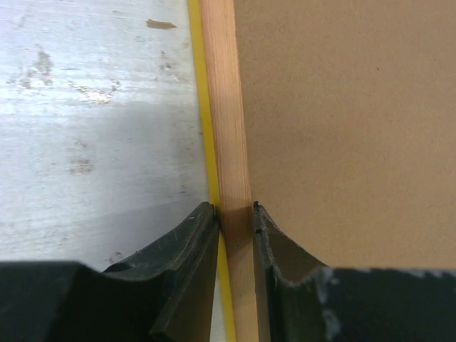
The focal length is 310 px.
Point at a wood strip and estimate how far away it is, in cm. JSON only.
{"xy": [224, 85], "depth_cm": 14.4}
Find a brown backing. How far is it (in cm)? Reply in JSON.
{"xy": [395, 87], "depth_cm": 18.6}
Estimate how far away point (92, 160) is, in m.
0.135
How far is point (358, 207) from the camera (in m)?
0.188
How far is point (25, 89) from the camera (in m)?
0.123
